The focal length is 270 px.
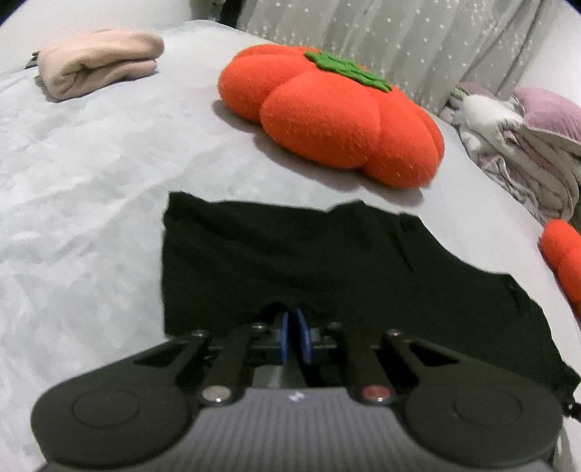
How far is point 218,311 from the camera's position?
159mm

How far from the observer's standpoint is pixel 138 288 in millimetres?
153

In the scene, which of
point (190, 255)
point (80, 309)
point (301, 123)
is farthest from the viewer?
point (301, 123)

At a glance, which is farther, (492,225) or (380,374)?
(492,225)

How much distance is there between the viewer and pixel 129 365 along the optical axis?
6.3 cm

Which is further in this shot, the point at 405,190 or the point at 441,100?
the point at 441,100

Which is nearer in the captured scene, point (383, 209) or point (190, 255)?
point (190, 255)

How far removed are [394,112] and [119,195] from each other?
336 millimetres

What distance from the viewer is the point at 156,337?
0.456 ft

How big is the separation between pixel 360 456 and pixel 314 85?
337 mm

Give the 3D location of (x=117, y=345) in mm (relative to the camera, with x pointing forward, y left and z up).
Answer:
(126, 104, -56)

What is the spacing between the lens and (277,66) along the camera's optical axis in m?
0.298

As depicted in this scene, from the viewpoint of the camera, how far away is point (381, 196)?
1.083 ft

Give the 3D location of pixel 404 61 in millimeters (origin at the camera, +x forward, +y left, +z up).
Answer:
(1666, -874, 1510)

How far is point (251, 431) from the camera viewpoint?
0.046 meters

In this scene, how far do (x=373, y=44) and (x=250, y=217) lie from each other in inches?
87.48

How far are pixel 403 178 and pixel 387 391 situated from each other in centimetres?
31.0

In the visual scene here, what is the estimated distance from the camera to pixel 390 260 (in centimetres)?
23.9

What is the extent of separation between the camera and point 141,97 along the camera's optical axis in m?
0.311

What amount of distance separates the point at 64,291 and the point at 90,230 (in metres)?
0.055

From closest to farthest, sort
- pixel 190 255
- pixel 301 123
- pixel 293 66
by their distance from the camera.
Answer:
pixel 190 255
pixel 301 123
pixel 293 66

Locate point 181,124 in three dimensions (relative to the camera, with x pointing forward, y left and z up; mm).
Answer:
(291, 143, 156)

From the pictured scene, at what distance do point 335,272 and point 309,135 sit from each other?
15.9cm
